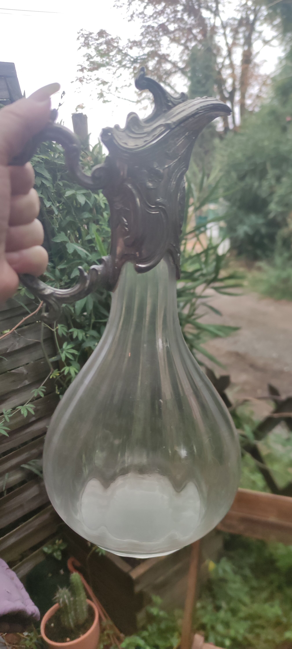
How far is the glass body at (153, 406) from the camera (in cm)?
27.5
